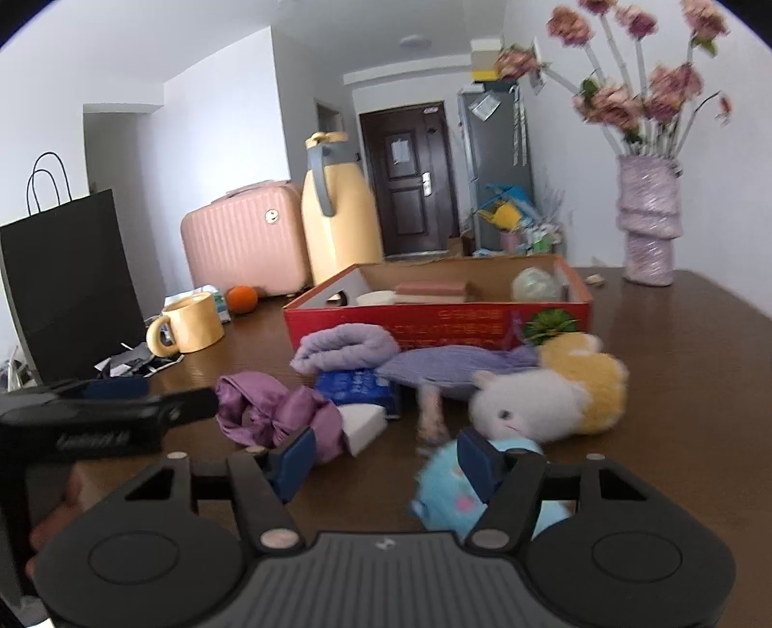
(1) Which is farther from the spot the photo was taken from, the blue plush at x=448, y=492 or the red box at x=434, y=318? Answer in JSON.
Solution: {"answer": "red box"}
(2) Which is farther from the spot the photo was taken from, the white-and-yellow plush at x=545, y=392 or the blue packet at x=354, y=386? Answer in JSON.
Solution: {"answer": "blue packet"}
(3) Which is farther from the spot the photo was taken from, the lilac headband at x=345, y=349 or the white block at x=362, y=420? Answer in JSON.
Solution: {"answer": "lilac headband"}
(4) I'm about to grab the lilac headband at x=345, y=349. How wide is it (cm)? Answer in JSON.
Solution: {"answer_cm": 4.4}
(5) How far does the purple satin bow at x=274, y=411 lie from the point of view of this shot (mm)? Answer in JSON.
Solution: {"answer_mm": 274}
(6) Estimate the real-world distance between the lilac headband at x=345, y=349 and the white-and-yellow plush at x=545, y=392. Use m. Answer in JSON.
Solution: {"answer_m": 0.182}
